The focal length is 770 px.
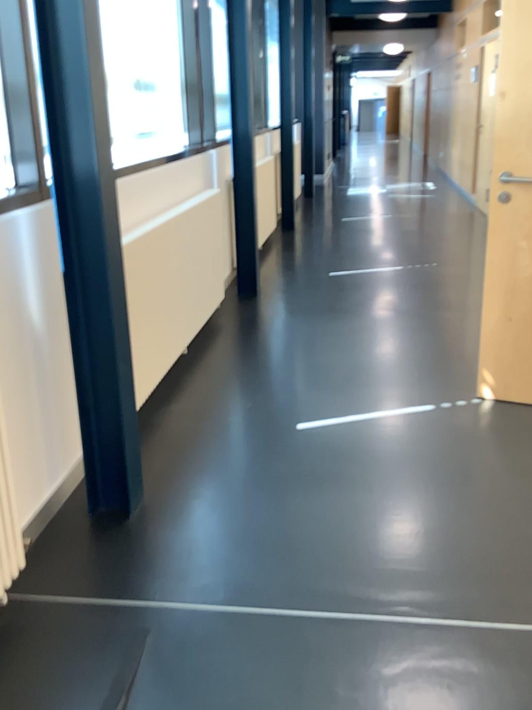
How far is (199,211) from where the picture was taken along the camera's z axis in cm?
463

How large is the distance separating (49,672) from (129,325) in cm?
159

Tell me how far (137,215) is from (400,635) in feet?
7.43

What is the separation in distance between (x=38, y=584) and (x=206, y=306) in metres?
2.66

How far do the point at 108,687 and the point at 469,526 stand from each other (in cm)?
130

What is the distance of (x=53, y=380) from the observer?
2608 mm

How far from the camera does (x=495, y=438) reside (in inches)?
129

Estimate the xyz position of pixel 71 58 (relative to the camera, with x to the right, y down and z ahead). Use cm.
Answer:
(-57, -87, 227)

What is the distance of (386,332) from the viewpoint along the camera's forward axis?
4691mm

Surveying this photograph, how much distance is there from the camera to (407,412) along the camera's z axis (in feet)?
11.7

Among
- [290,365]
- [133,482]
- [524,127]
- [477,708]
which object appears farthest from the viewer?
[290,365]

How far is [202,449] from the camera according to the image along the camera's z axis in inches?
130

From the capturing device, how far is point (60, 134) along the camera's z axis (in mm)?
2349

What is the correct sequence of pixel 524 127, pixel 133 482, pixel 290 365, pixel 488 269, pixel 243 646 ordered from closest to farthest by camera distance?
1. pixel 243 646
2. pixel 133 482
3. pixel 524 127
4. pixel 488 269
5. pixel 290 365

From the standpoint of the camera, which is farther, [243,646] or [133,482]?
[133,482]

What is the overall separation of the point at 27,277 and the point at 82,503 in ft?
2.82

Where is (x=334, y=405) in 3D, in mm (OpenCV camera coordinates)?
(330, 243, 3689)

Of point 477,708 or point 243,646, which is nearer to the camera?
point 477,708

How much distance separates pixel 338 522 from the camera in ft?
8.74

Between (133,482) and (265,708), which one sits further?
(133,482)

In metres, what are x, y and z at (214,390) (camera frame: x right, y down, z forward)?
(-0.26, 0.18, 3.92)

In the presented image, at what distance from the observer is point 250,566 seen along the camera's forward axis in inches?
95.4

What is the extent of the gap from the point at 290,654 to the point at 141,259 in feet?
6.59
